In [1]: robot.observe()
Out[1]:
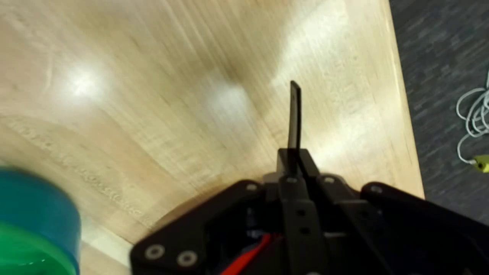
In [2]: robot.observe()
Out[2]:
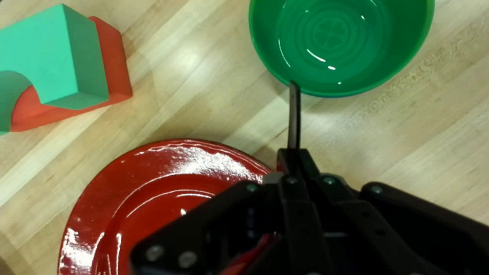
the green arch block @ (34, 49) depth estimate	22.2 centimetres
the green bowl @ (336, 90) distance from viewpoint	20.9 centimetres
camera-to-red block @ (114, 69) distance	27.3 centimetres
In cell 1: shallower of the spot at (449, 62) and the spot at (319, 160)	the spot at (319, 160)
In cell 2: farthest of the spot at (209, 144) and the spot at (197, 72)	the spot at (197, 72)
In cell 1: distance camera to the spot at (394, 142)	23.4 centimetres
